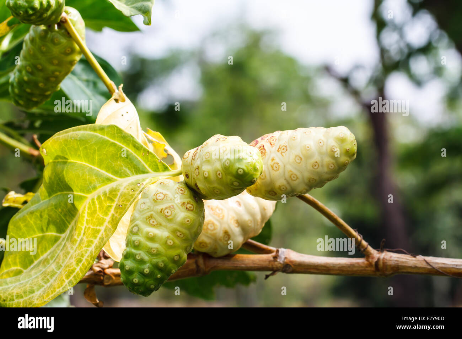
> How far back from the lens is the pale white noni fruit seen at (301, 160) (cm)? Reply in plain English.
About 38.0 centimeters.
> Compare the depth of the thin green stem seen at (89, 54) and the unripe green noni fruit seen at (160, 235); which is closer to the camera? Reply in plain English.
It looks like the unripe green noni fruit is nearer.
> Give me the depth of point (399, 260). In cm, please. Reply in plain English.
43.9 centimeters.
> Tell me how far into the scene point (123, 166) sits, measured from the camera. In cm, please. Reply in plain English.
The depth is 40.4 centimeters.
> What's the depth of point (44, 212) in this frame (cm)? Reply in plain English.
I'd say 42.5 centimeters.
> For this image, determine the depth of point (95, 219). In cm, please. Reply in plain English.
The depth is 39.4 centimeters.
> Give me the direct distance from the unripe green noni fruit seen at (160, 235) to the pale white noni fruit seen at (301, 160). In cm, please. Reply in plain English.
About 10.0 centimeters, straight-line.
